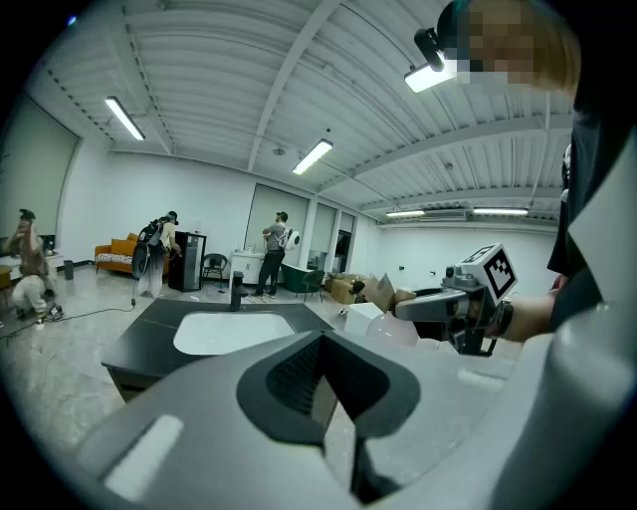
Question: Find the depth of pixel [265, 138]. (in metres)
Answer: roughly 2.00m

Question: Of pixel [352, 127] and pixel [206, 308], which is a longer way from the camera?
Answer: pixel [352, 127]

Question: pixel [451, 217] vs pixel [343, 208], which is further away
Answer: pixel [343, 208]

Question: Pixel [302, 182] is how far from the camera, in metres?
Answer: roughly 3.64m

Question: Tell me the distance from the viewpoint to pixel [330, 186]. (in metres)
Answer: roughly 3.50m

Question: I'd like to know the distance between pixel [265, 138] and pixel [343, 208]. (in metres)
Answer: roughly 3.22m

